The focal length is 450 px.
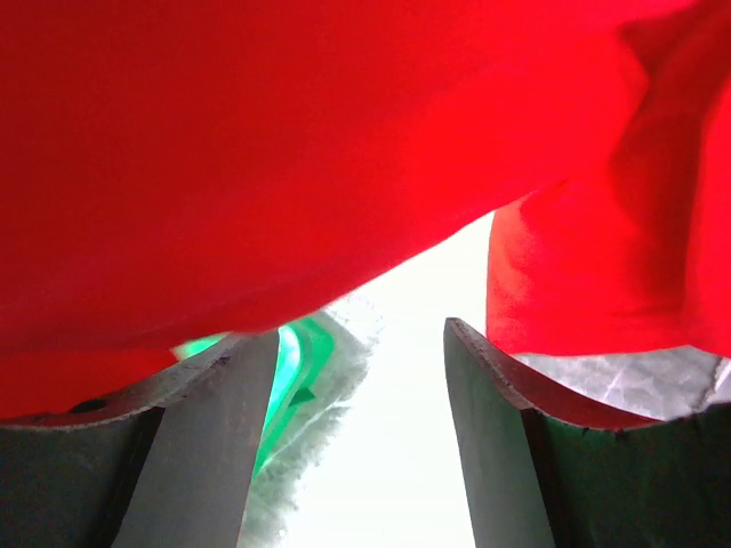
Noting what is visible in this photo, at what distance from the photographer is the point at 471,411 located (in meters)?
0.106

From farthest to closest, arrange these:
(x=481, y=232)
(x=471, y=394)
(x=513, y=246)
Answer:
(x=481, y=232) > (x=513, y=246) > (x=471, y=394)

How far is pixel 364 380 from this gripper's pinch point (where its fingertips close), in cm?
14.5

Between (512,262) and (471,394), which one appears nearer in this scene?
(471,394)

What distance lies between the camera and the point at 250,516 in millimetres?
319

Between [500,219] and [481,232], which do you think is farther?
[481,232]

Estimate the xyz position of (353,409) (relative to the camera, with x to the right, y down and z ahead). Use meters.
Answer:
(-0.013, 0.088, 0.288)

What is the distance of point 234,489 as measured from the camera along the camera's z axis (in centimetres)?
10.6

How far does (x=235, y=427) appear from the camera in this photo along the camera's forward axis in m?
0.106

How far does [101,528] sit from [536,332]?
203mm

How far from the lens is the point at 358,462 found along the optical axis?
0.284 metres

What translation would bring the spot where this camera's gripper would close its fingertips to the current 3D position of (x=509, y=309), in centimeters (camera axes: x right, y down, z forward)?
(7.5, 0.1, 8.1)

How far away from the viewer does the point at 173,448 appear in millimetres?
75

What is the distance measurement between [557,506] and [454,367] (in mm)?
70

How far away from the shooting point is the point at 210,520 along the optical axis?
91mm

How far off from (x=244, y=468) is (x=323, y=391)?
188 mm

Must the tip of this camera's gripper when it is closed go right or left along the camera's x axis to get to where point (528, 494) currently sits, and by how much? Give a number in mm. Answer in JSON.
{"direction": "right", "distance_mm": 28}

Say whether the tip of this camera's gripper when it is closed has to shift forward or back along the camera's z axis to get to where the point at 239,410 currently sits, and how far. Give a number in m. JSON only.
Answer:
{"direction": "back", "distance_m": 0.042}

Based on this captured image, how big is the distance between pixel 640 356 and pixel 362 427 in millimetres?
163

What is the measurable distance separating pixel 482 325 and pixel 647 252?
90 mm

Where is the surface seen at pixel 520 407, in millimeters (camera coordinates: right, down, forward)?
(25, 23, 75)

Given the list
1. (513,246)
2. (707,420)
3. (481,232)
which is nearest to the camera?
(707,420)

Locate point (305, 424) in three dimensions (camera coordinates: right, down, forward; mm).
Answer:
(-46, 103, 303)

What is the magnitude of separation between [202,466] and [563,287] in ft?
0.602

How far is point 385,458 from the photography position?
0.276 m

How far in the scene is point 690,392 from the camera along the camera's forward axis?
21.0cm

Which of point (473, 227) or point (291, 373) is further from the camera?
point (473, 227)
